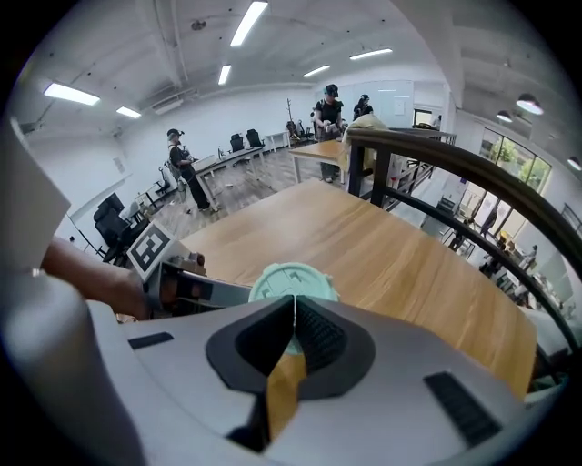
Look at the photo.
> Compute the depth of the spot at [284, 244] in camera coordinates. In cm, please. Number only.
41.7
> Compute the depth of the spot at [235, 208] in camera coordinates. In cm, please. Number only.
223.9
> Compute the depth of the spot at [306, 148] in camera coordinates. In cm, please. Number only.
140.0
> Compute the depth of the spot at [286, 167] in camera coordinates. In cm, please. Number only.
334.7
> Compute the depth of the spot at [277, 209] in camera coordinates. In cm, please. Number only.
56.6
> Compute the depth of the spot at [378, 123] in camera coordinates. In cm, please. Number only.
45.0
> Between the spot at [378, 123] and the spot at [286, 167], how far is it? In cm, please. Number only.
316.4
